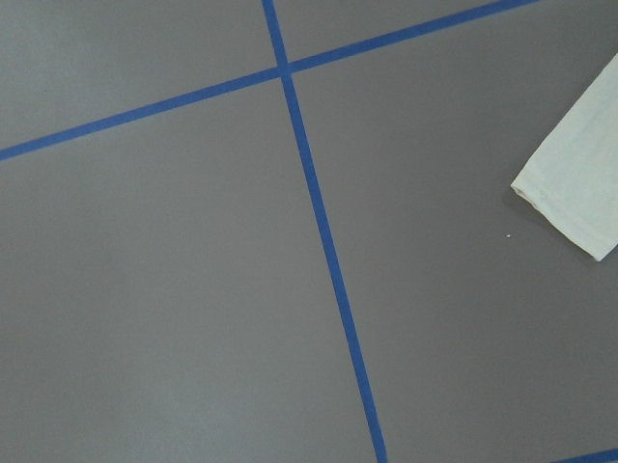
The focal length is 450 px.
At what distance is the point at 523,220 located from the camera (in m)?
0.39

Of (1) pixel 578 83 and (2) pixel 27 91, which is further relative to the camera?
(2) pixel 27 91

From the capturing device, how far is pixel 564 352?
387mm

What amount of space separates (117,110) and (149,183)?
0.250 feet

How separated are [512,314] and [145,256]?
336mm

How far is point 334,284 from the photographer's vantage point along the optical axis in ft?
1.33

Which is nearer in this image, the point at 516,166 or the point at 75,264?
the point at 516,166

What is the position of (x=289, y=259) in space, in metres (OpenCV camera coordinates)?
(-0.019, 0.024, 0.409)

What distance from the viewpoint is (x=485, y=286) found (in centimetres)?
39.4

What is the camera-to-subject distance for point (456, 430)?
0.40 meters

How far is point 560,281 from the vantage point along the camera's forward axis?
0.39 metres

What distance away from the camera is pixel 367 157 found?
403mm

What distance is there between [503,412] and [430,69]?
308mm

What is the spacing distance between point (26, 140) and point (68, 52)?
9.3cm

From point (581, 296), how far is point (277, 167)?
11.36 inches

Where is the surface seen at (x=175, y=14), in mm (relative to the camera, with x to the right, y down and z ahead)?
(-125, -204, 417)

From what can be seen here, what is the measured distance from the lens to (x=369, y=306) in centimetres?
40.3

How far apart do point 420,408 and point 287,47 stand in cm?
34.6

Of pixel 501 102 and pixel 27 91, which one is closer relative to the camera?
pixel 501 102

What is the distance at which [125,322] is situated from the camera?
0.42 m

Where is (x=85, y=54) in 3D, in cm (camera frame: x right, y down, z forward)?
(-21.3, -17.1, 42.5)
